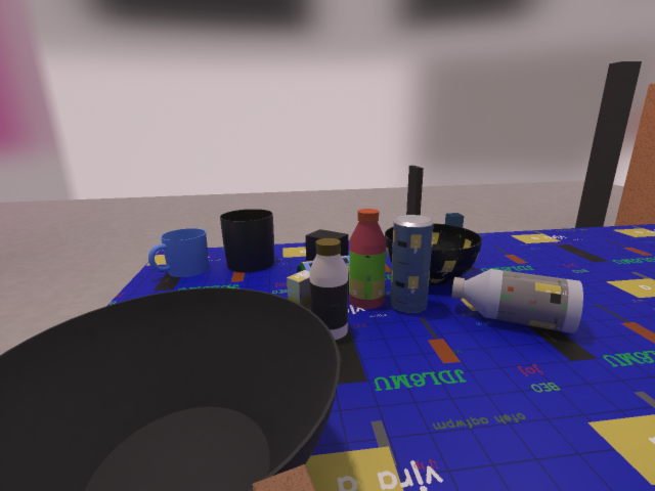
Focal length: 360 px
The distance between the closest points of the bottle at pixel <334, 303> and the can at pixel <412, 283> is 82 millimeters.
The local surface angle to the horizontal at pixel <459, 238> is 80°.
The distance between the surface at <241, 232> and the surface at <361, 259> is 244 millimeters.
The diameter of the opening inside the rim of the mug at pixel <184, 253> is 75 millimeters.
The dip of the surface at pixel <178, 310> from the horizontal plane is 71°.
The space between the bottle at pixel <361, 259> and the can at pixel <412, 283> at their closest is 10 millimeters.
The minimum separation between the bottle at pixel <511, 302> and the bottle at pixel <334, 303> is 153 millimeters.
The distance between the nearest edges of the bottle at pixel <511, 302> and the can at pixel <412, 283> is 32 millimeters.
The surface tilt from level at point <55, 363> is 69°.
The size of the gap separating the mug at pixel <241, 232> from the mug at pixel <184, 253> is 28 millimeters.
